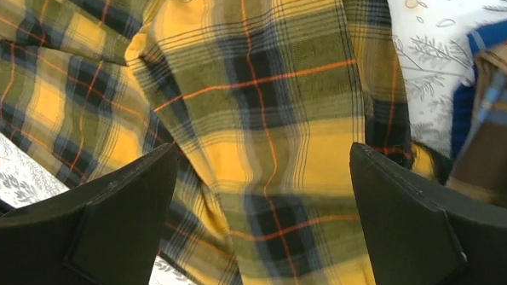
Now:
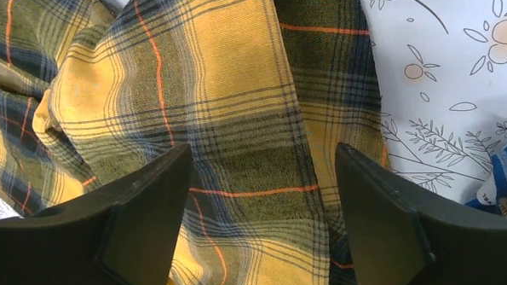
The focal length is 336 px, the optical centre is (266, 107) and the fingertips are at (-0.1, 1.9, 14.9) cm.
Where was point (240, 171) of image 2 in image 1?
[302, 53]
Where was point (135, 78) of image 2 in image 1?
[224, 3]
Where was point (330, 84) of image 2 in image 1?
[357, 9]
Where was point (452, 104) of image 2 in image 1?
[438, 22]
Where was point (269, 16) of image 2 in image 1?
out of view
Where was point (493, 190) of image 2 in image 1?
[472, 76]
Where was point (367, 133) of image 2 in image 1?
[383, 45]
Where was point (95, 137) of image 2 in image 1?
[189, 45]
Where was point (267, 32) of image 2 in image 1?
out of view
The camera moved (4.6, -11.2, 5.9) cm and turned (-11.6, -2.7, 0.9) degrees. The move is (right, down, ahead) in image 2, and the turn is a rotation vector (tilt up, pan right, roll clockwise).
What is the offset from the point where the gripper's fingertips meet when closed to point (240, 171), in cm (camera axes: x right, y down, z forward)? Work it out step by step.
In image 1: (302, 53)
Lens distortion: small
Corrected for the turn = (302, 53) rotated by (11.6, 2.7, -0.9) degrees = (319, -22)
Disparity in y = -22 - 171 = -193 px
Pixels from centre = -22 - 107 = -129 px
Depth = (focal length * move down - pixels from centre * move ahead) / disparity = (336 * (-11.2) - (-129) * 5.9) / (-193) = (-3763.2 - (-761.1)) / (-193) = -3002.1 / (-193) = 15.6 cm
Right of the camera = (x - centre x) * depth / focal length = (240 - 266) * 15.6 / 336 = -1.2 cm
Down from the camera = (y - centre y) * depth / focal length = (171 - 107) * 15.6 / 336 = 3.0 cm
Offset = (right, down, depth) - fingertips = (-1.2, 3.0, 15.6) - (-0.1, 1.9, 14.9) = (-1.1, 1.1, 0.7) cm
Is that point where the fingertips would close? maybe
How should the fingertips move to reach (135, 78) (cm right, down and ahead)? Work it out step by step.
In image 1: (224, 3)
Lens distortion: small
Corrected for the turn = (224, 3) rotated by (11.6, 2.7, -0.9) degrees = (235, -76)
Disparity in y = -76 - 78 = -154 px
Pixels from centre = -76 - 107 = -183 px
Depth = (focal length * move down - pixels from centre * move ahead) / disparity = (336 * (-11.2) - (-183) * 5.9) / (-154) = (-3763.2 - (-1079.7)) / (-154) = -2683.5 / (-154) = 17.4 cm
Right of the camera = (x - centre x) * depth / focal length = (135 - 266) * 17.4 / 336 = -6.8 cm
Down from the camera = (y - centre y) * depth / focal length = (78 - 107) * 17.4 / 336 = -1.5 cm
Offset = (right, down, depth) - fingertips = (-6.8, -1.5, 17.4) - (-0.1, 1.9, 14.9) = (-6.7, -3.4, 2.5) cm
Is that point where the fingertips would close? no
